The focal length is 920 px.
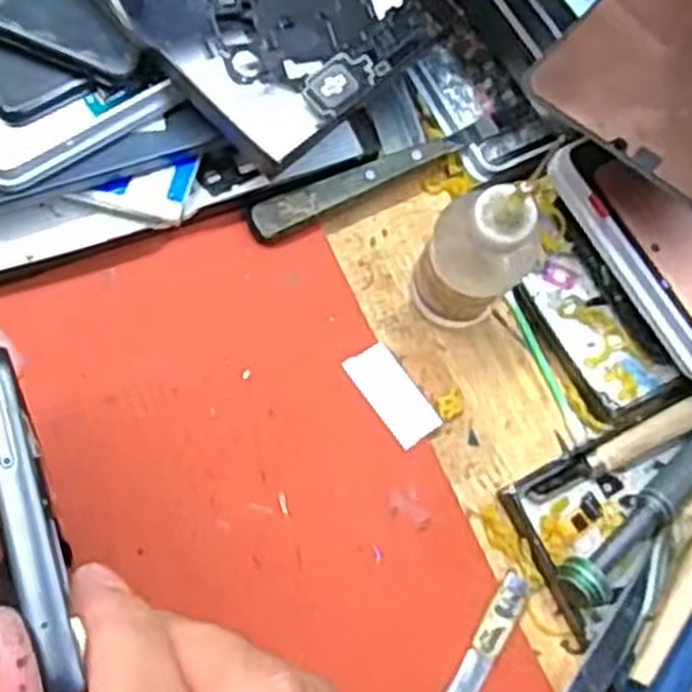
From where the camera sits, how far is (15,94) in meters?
0.335

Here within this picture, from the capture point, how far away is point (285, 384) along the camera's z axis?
0.353 metres

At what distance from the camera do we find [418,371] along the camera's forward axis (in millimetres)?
369

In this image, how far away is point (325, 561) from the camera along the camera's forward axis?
1.109ft

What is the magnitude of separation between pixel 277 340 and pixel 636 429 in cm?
13.6

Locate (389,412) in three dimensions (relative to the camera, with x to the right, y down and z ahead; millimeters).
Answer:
(15, 25, 355)

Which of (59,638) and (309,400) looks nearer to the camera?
(59,638)

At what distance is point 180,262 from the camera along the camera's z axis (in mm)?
358

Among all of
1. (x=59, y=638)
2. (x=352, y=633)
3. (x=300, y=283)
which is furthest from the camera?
(x=300, y=283)

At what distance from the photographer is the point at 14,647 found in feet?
0.512

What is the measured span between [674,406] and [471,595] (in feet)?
0.342

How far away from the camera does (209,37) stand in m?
0.337

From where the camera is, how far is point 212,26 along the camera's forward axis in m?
0.337

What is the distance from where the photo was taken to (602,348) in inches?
15.04

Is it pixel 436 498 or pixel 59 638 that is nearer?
pixel 59 638

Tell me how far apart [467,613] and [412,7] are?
23.0cm

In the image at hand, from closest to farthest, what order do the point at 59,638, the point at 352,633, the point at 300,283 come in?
the point at 59,638, the point at 352,633, the point at 300,283

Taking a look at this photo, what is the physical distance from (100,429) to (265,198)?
11.1cm

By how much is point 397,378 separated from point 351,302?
0.114ft

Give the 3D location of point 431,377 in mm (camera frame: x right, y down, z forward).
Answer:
(32, 12, 368)

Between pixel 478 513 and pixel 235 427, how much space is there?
0.315 feet

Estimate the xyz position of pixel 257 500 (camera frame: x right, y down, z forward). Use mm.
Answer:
(-34, 56, 338)
